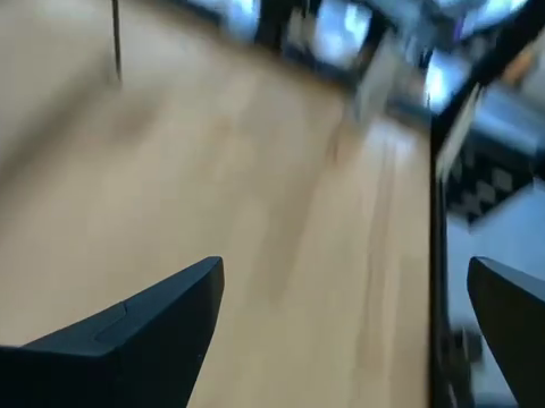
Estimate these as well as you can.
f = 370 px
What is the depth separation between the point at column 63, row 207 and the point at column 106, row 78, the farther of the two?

Approx. 0.120 m.

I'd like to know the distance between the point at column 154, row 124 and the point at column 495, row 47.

Approx. 0.523 m.

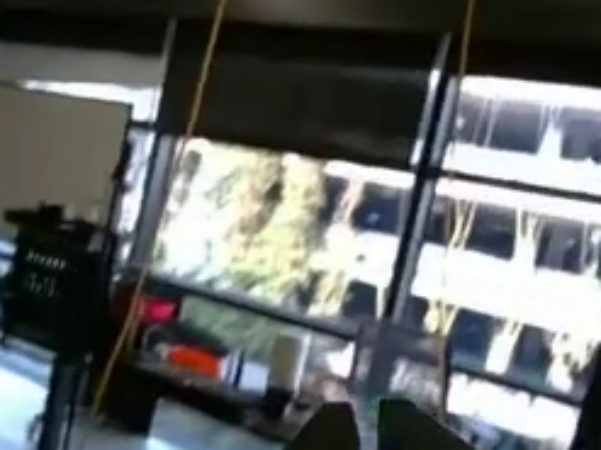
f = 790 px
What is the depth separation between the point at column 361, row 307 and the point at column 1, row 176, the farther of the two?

Approx. 0.809 m.

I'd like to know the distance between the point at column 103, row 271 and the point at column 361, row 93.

Approx. 1.475 m.

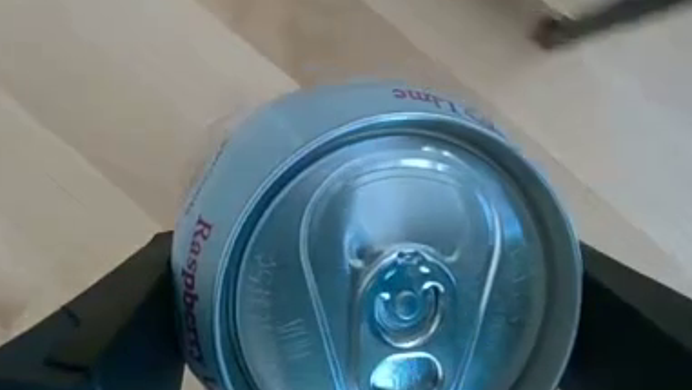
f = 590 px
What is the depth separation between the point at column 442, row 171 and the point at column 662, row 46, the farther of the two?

Approx. 0.178 m.

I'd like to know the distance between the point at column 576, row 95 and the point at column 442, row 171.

Approx. 0.207 m.

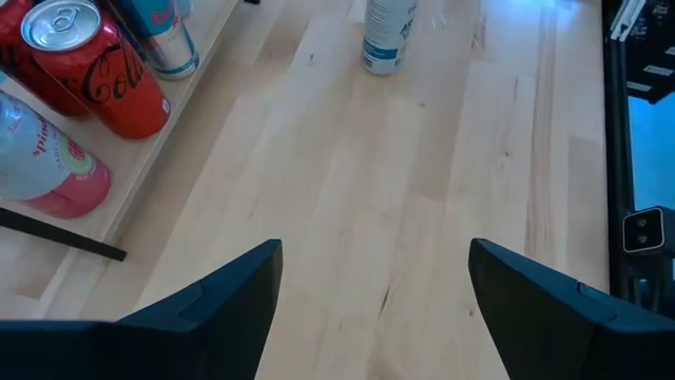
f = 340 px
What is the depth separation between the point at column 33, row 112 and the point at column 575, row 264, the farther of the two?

Approx. 0.121 m.

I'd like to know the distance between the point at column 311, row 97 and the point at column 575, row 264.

Approx. 0.365 m.

